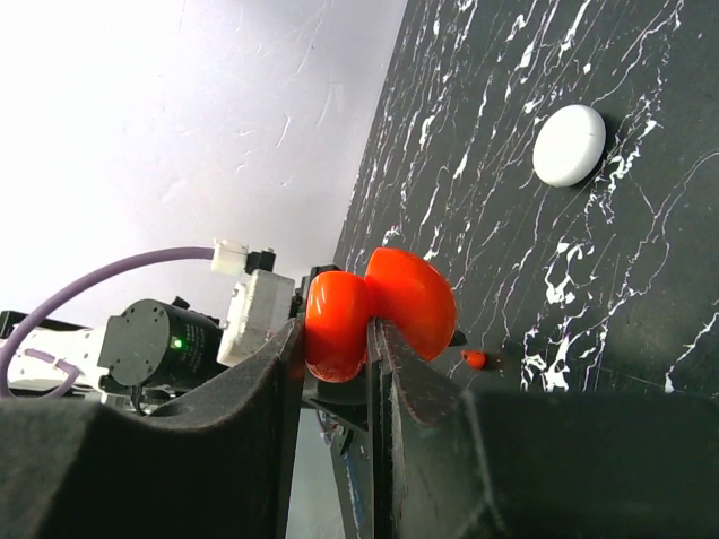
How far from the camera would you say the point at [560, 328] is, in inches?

10.6 in.

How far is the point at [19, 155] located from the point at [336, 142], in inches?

20.7 in.

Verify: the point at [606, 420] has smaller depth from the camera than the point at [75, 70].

Yes.

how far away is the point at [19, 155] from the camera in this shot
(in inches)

28.7 in.

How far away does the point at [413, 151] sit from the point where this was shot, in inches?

22.1 in.

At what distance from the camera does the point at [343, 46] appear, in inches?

29.0 in.

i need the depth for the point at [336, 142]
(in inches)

31.8 in.

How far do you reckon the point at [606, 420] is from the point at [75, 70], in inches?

34.0 in.

